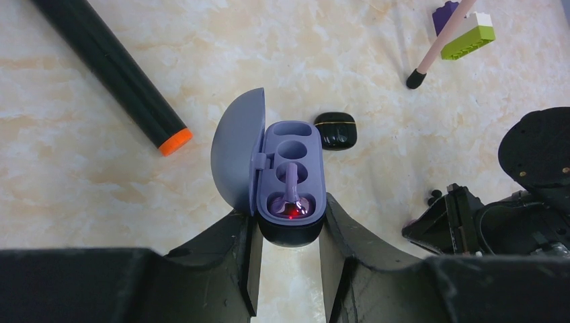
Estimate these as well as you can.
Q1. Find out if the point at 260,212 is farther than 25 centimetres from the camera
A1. no

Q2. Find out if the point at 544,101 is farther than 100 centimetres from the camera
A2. no

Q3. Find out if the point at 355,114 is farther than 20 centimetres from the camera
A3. yes

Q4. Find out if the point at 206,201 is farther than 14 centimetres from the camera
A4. yes

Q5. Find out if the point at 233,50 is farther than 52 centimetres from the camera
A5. no

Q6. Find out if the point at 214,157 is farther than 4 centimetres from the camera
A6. yes

